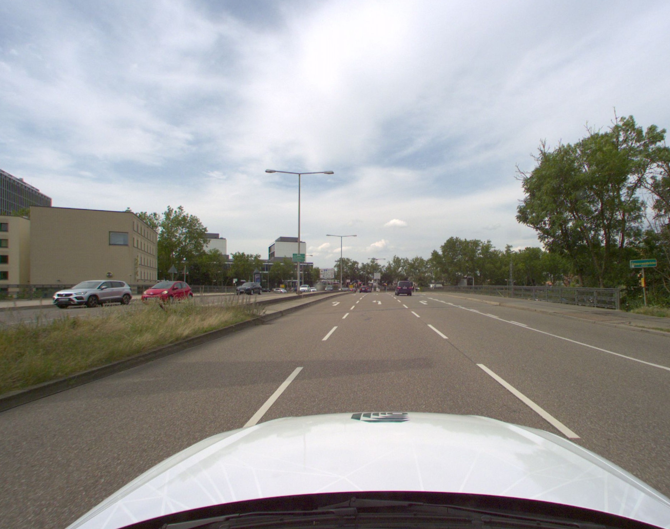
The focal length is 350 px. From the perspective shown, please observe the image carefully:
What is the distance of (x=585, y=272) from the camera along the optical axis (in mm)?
18992

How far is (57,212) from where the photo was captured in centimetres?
5969

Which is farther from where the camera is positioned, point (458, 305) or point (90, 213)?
point (90, 213)

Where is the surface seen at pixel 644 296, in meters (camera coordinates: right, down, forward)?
(14.89, 1.49, 14.86)

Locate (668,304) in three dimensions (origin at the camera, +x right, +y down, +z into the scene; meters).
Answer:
(16.41, 1.89, 15.07)

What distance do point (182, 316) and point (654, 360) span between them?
489 inches

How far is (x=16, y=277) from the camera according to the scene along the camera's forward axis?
67.3 metres

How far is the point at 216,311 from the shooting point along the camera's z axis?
13254 mm

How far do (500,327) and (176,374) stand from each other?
9612mm

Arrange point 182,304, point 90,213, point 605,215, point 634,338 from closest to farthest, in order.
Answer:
1. point 634,338
2. point 182,304
3. point 605,215
4. point 90,213

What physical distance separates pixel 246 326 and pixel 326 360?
6.46 metres

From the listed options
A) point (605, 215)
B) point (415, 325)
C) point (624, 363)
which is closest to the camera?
point (624, 363)

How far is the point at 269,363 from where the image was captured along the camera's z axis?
691cm

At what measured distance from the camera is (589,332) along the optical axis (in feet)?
32.8

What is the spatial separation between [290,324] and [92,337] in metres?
6.81

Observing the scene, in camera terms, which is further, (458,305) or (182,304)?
(458,305)

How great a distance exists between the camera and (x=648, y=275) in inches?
653

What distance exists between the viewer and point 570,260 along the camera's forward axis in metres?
19.2

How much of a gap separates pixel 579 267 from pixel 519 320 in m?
8.95

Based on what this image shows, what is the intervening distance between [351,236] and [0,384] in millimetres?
60490

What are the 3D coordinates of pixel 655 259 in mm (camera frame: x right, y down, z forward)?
(16601, -289, 16044)

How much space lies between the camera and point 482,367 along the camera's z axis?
19.0 ft

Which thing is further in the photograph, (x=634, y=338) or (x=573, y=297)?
(x=573, y=297)
